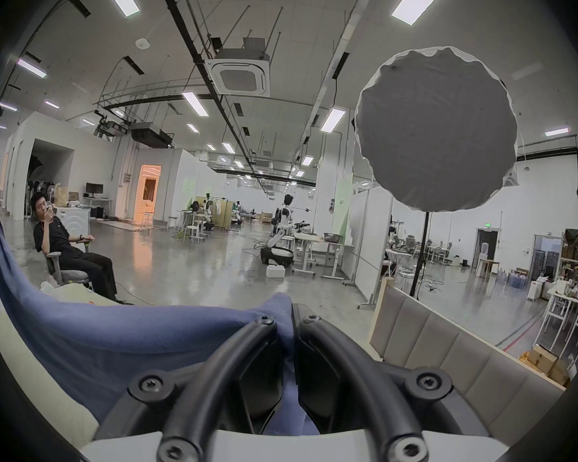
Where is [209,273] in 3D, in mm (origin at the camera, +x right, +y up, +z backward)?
(-1353, -732, -3035)

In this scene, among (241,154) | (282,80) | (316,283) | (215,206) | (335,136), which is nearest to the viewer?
(316,283)

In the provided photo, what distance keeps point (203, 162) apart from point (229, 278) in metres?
5.949

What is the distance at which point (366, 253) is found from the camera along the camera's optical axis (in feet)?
9.619

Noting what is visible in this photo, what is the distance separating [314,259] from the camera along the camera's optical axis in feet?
16.219

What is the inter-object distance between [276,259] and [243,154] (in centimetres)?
523.0

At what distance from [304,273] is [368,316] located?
1810 millimetres

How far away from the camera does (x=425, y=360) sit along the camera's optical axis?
481mm

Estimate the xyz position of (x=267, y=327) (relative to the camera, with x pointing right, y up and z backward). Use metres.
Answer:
(-0.010, -0.045, -0.081)

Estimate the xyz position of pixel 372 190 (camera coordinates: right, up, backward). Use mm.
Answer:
(1417, 678, -2966)

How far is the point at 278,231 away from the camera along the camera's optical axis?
13.453 ft

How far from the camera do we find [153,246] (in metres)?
3.821

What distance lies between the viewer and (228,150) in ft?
22.546

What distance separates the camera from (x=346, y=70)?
3.411m

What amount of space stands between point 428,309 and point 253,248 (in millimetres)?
4907

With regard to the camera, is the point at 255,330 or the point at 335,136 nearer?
the point at 255,330

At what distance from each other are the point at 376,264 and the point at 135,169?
8218 millimetres

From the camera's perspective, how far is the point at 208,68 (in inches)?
81.43

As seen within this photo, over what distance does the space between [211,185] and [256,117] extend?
3.268 meters

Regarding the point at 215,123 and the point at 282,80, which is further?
the point at 215,123

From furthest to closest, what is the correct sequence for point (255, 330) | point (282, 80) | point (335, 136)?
point (335, 136) > point (282, 80) > point (255, 330)

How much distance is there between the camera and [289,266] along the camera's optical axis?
394.3 cm

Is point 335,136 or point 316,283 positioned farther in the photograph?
point 335,136
